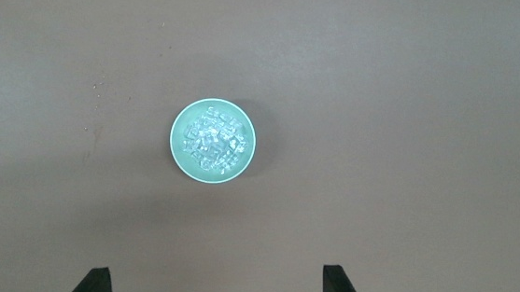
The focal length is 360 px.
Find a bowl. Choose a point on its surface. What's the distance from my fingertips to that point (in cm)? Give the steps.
Where the fingertips would meet: pixel (217, 272), depth ≈ 16.4 cm
Bowl: pixel (196, 109), depth ≈ 57.9 cm
Forward = object depth − fingertip depth = 57.9 − 16.4 = 41.5 cm
Right of the fingertips ≈ -6.0 cm
Down from the fingertips ≈ -11.1 cm
Distance = √(forward² + right² + down²) = √(41.5² + (-6.0)² + (-11.1)²) = 43.4 cm
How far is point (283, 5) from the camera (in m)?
0.590
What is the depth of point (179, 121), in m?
0.573
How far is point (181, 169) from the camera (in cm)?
57.7
